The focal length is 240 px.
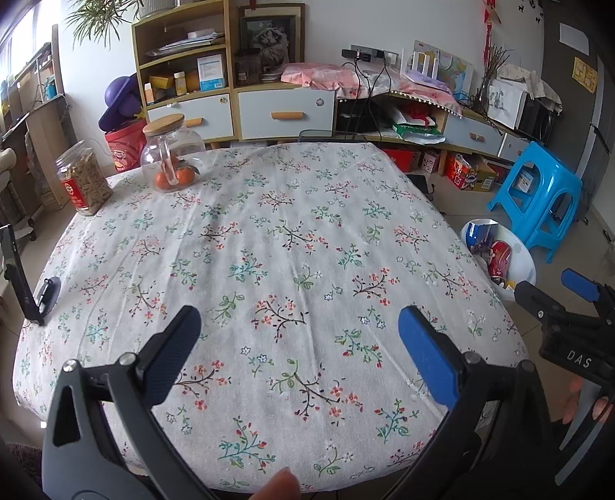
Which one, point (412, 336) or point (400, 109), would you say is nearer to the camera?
point (412, 336)

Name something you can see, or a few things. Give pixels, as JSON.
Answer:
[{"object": "plastic snack jar", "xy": [83, 183]}, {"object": "black phone stand", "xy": [23, 285]}]

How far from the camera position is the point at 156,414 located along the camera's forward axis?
144mm

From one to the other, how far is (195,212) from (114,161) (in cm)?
95.0

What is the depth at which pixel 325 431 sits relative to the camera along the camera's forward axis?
0.150 m

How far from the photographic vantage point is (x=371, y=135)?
0.901 meters

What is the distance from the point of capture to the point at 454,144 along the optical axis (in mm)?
920

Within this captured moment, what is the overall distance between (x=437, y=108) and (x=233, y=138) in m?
0.953

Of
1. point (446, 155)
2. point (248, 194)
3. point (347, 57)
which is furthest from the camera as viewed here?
point (446, 155)

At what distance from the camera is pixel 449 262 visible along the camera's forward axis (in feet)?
0.926

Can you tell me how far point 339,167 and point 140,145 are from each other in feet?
3.092

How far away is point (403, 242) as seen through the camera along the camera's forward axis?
30.9 centimetres

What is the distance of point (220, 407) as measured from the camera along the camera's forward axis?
0.532ft

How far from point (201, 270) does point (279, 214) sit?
14.2 cm

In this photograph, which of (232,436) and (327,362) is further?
(327,362)

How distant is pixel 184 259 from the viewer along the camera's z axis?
0.279 m

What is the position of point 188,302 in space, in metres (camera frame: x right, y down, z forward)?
(-0.123, 0.067, 0.238)

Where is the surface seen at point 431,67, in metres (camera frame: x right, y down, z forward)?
(0.684, -0.895, 0.820)
